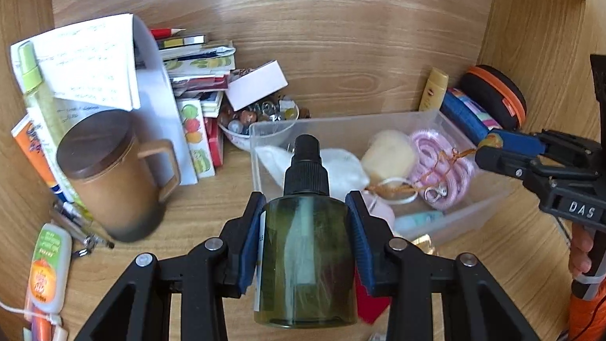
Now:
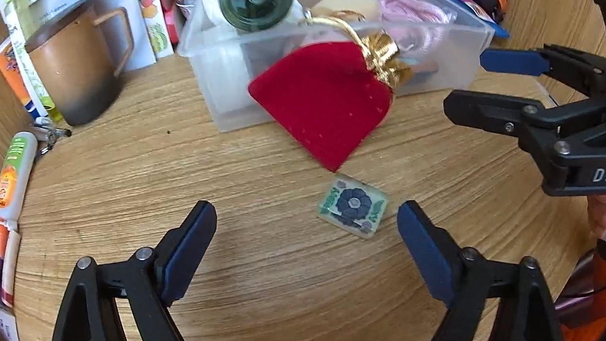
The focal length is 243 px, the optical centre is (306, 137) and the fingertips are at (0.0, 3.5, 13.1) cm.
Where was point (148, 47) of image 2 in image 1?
[191, 169]
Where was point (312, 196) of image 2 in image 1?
out of view
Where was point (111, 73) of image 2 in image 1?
[156, 200]
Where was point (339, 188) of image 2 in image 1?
out of view
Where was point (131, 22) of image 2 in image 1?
[176, 149]
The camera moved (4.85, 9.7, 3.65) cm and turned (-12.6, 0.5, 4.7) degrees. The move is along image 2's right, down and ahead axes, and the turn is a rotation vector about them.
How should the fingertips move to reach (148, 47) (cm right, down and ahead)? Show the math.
Same point in image 1: (191, 169)
Lens distortion: too large to triangulate
Depth: about 22.7 cm
Right of the camera: about -18.6 cm
Down from the camera: about -10.5 cm
Offset = (right, down, depth) - fingertips = (-18.6, -10.5, 22.7) - (0.0, 3.5, 13.1) = (-18.6, -14.0, 9.6) cm
Between the fingers? no
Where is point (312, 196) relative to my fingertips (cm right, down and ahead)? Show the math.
Same point in image 1: out of view, so can't triangulate
Depth: about 14.2 cm
Right of the camera = (x - centre x) * depth / focal length = (312 - 306) * 14.2 / 243 = 0.4 cm
Down from the camera = (y - centre y) * depth / focal length = (196 - 137) * 14.2 / 243 = 3.4 cm
Offset = (right, down, depth) - fingertips = (0.4, 3.4, 14.2) - (0.0, 3.5, 13.1) = (0.4, -0.1, 1.1) cm
Between the fingers? maybe
